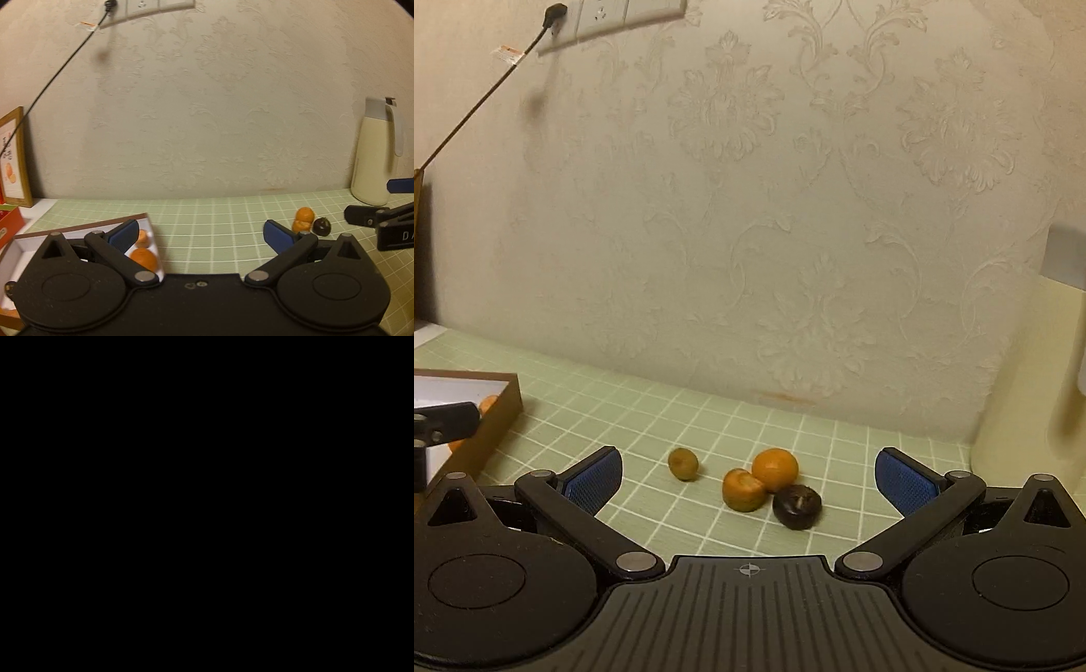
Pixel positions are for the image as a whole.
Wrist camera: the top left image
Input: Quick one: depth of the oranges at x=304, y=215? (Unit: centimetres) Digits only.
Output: 32.2
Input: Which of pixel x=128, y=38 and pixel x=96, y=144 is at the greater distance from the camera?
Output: pixel x=96, y=144
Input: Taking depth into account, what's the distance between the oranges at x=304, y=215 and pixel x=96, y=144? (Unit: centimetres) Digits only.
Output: 53.0
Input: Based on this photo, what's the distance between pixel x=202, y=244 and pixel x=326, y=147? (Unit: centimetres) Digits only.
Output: 40.2
